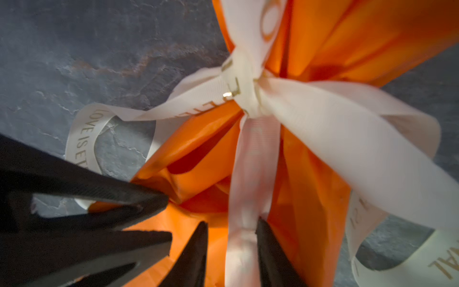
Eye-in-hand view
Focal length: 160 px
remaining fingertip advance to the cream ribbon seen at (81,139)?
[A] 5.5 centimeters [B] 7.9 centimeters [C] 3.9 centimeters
[B] 7.9 centimeters
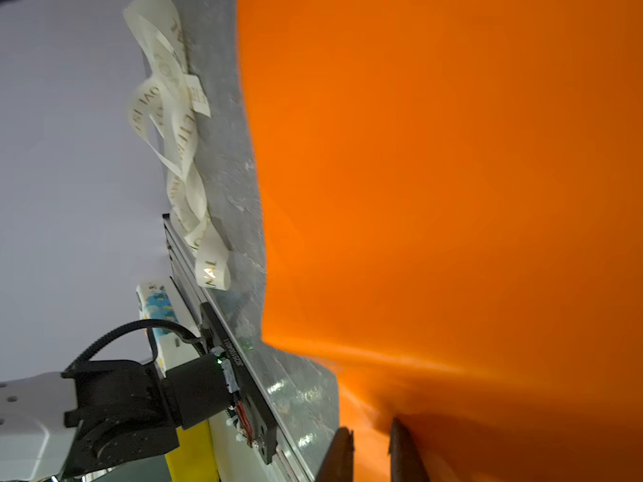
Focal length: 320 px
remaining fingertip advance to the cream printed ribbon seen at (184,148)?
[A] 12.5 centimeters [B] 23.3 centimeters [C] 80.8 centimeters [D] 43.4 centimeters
[B] 23.3 centimeters
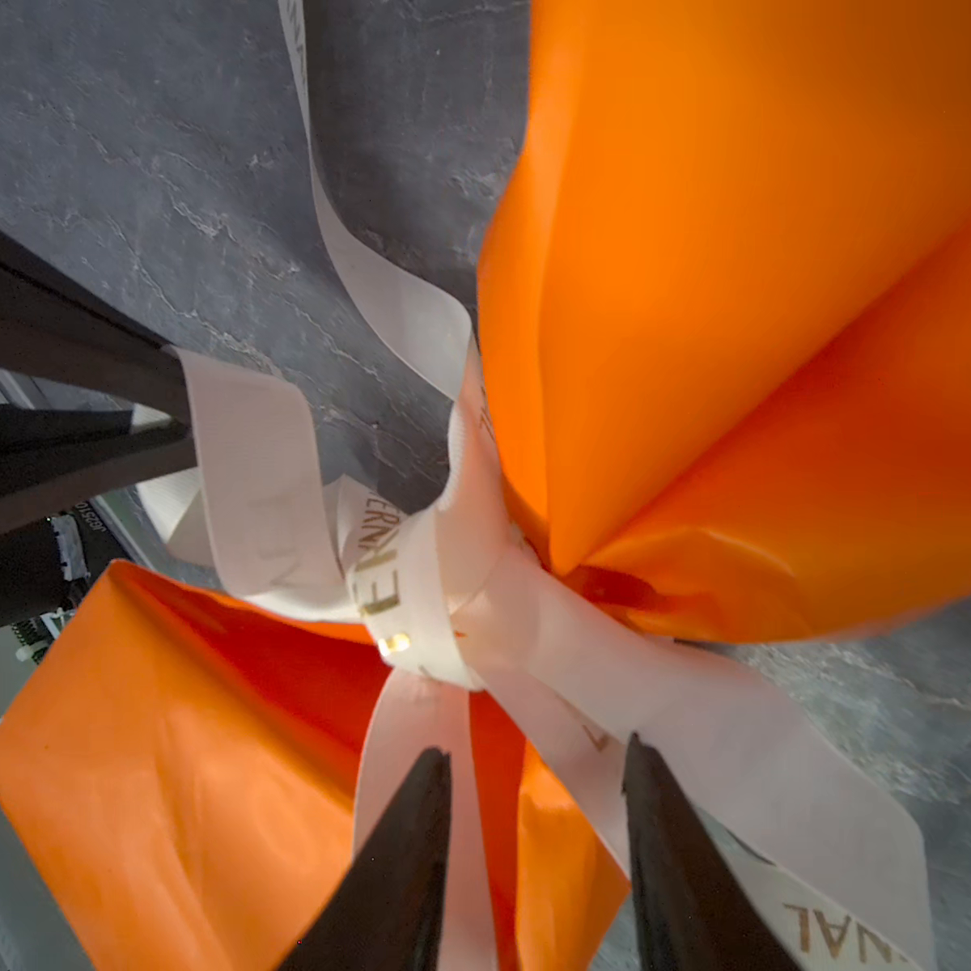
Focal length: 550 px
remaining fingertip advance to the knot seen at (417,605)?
1.4 centimeters
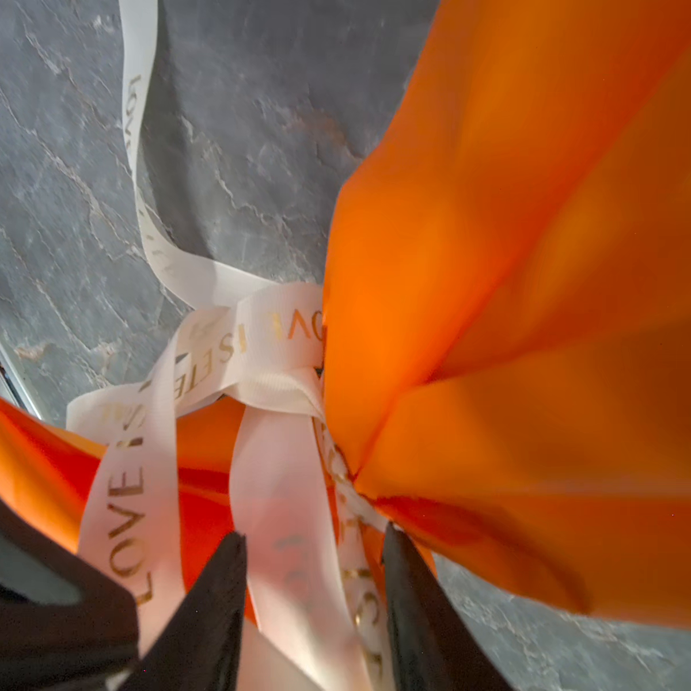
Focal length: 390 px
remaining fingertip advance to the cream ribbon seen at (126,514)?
1.0 centimeters
